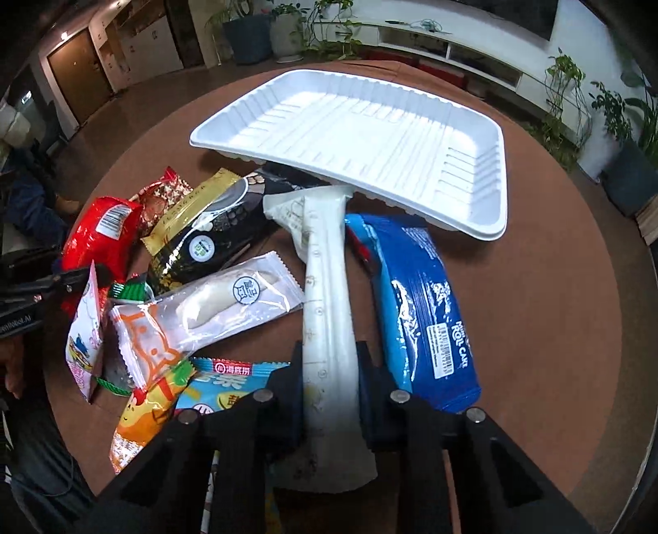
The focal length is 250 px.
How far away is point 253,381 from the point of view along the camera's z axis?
0.347ft

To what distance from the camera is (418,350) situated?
0.107 m

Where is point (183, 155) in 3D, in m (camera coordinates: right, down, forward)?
(-0.165, -0.146, 0.223)

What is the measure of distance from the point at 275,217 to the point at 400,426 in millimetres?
134

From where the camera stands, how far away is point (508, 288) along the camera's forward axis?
143 mm

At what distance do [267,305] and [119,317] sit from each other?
8.5cm

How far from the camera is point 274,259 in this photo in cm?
14.5

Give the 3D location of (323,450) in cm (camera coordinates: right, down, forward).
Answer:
(-0.2, 6.0, 7.7)

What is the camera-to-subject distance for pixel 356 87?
0.244 meters

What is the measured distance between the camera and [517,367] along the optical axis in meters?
0.120

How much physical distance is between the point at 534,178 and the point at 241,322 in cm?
31.7

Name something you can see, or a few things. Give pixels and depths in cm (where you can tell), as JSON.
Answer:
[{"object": "empty white ribbed tray", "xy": [370, 136], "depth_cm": 21.6}, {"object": "clear-wrapped white bun", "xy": [222, 304]}, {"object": "blue roll cake pack", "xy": [419, 304], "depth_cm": 11.4}, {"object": "long white packet", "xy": [329, 311], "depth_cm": 10.5}]

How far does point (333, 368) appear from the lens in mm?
93

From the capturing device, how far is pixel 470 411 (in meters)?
0.062

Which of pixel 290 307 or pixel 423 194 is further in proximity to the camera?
pixel 423 194

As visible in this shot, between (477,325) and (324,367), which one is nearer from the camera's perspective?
(324,367)

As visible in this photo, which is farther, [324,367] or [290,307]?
[290,307]

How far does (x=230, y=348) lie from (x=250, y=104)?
26.9 centimetres
